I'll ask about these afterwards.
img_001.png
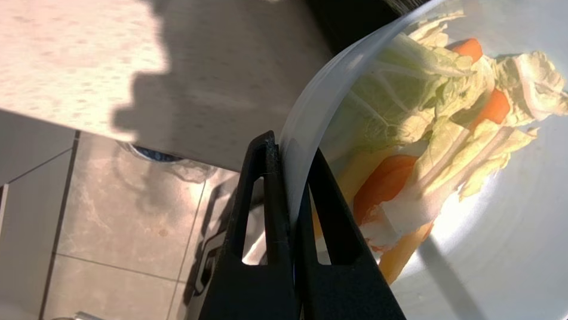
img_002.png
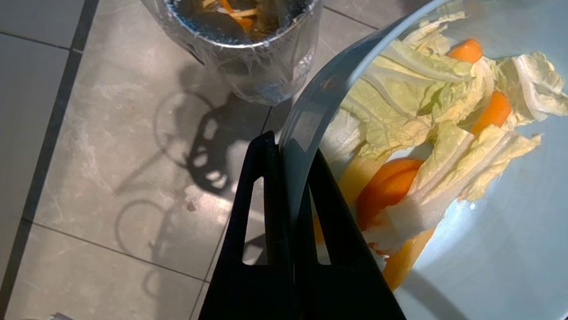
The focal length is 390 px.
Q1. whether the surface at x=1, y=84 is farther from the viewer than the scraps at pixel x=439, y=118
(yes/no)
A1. yes

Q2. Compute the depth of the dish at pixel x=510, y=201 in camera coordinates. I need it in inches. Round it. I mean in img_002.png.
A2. 7

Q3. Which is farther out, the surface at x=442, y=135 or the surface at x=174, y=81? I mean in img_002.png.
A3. surface at x=174, y=81

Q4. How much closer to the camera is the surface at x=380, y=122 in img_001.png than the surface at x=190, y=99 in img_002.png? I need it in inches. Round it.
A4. 24

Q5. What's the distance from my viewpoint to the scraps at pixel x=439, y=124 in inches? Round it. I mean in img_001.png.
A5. 5

